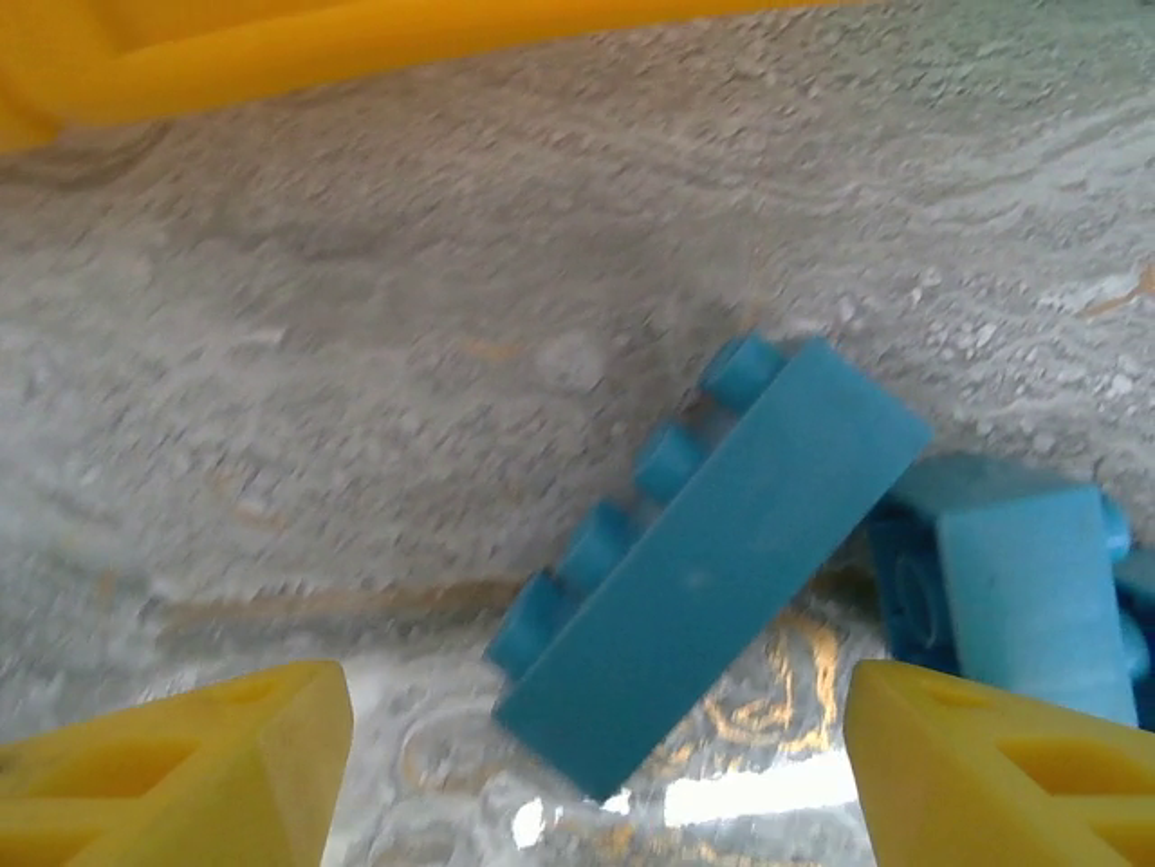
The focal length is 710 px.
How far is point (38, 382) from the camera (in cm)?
12.4
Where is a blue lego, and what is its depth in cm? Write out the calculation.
Pixel: (668, 582)
Opposite edges: (532, 748), (849, 366)
Apparent size = √((849 − 532)² + (748 − 366)²) = 496 px
Physical size ≈ 6.2 cm
Distance from the camera = focal length × physical size ÷ apparent size = 710 × 6.2 ÷ 496 = 8.9 cm
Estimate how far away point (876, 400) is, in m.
0.08
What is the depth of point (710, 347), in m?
0.12
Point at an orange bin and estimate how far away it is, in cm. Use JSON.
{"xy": [82, 62], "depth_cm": 8.3}
